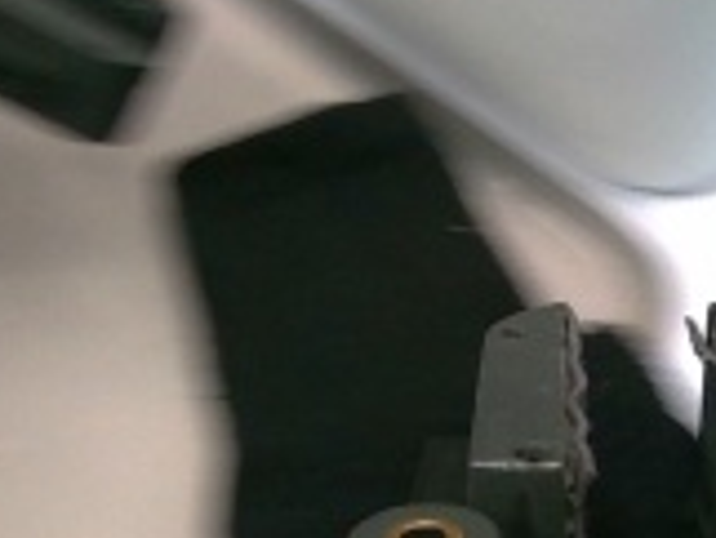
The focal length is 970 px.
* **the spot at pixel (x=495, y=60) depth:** 10.3 in
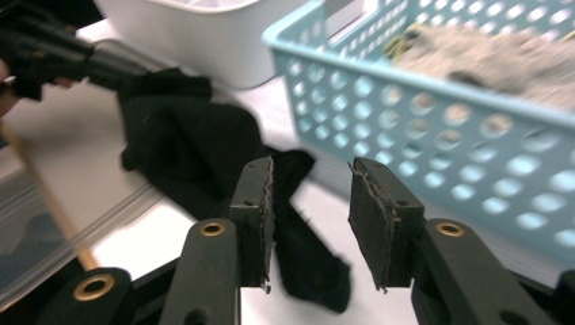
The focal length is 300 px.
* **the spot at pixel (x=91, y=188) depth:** 8.8 in
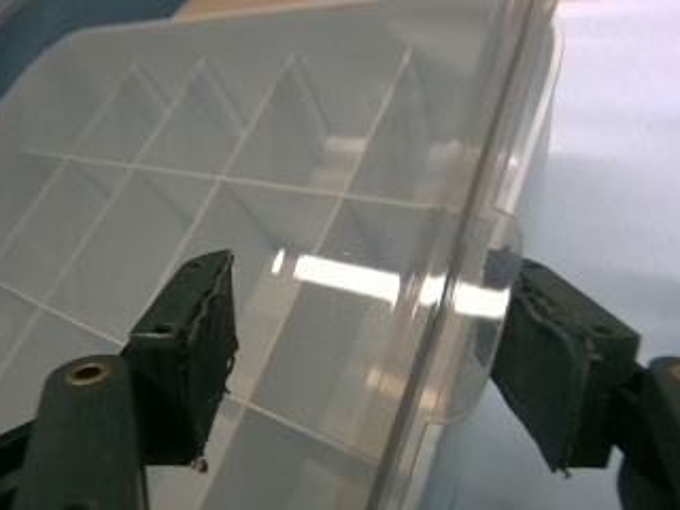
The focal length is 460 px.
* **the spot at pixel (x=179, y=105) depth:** 9.6 in
